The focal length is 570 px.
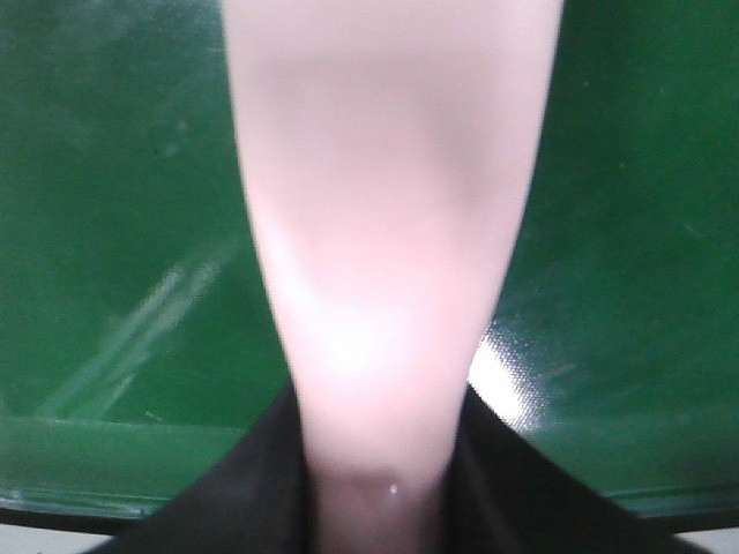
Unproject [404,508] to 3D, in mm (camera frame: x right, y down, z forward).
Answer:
(5, 38, 88)

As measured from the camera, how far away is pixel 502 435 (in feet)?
0.28

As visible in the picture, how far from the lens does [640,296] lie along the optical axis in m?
0.16

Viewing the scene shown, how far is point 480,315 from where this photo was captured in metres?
0.09

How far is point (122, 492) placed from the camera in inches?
8.05

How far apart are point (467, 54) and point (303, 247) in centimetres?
3.4

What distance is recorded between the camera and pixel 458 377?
99 mm

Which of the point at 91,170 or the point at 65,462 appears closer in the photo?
the point at 91,170

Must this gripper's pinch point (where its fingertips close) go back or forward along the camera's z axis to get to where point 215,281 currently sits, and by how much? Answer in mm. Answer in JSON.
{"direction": "forward", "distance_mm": 45}

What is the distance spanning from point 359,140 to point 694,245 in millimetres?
114

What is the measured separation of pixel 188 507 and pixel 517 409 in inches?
5.19

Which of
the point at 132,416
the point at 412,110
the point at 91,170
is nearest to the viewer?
the point at 412,110

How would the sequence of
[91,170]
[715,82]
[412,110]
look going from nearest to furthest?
[412,110]
[715,82]
[91,170]

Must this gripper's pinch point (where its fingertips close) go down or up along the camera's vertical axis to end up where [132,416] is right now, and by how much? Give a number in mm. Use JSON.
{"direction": "down", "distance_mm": 22}

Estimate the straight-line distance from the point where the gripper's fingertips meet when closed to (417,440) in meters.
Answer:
0.03

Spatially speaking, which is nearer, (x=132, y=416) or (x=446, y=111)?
(x=446, y=111)

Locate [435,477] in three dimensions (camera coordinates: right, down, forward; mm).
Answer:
(11, 36, 94)

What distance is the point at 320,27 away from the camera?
7.2 cm

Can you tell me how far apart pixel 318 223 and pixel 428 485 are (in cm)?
4.7

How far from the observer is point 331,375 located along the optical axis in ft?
0.29

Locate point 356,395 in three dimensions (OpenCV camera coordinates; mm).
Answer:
(-2, 20, 84)

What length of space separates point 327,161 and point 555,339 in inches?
4.49

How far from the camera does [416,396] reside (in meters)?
0.09

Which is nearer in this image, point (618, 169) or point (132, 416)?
point (618, 169)

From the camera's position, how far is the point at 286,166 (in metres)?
0.08

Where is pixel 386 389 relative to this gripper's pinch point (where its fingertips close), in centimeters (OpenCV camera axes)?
(0.2, -1.1, -3.7)

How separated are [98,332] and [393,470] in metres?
0.13
